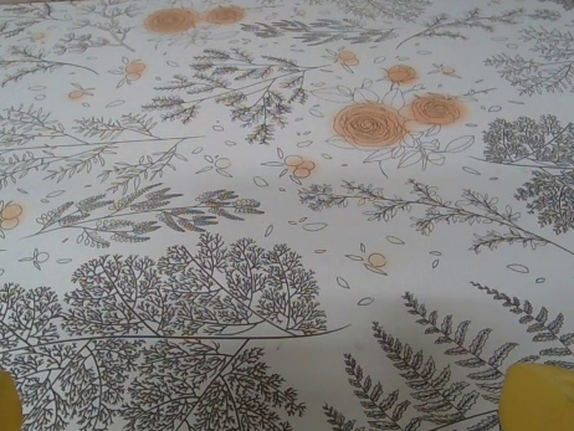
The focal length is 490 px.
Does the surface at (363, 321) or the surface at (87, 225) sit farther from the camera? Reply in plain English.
Farther: the surface at (87, 225)
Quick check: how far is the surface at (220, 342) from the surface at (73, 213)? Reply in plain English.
~10.2 centimeters
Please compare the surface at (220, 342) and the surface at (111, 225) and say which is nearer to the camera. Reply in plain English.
That would be the surface at (220, 342).
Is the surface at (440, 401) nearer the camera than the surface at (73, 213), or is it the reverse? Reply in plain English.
Looks like the surface at (440, 401).
